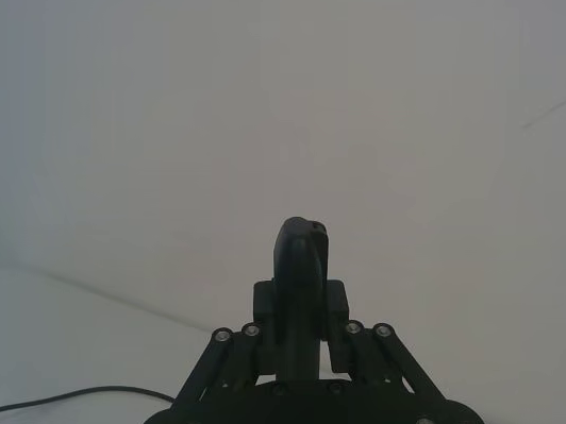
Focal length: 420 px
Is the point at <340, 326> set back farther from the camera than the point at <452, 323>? Nope.
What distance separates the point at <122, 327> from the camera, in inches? 23.6 inches.
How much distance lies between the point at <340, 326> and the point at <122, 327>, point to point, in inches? 20.9 inches.
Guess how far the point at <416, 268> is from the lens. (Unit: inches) 19.7 inches.
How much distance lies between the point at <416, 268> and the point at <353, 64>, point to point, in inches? 9.8 inches.
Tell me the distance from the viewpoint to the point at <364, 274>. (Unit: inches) 20.8 inches.
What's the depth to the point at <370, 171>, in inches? 19.5 inches.
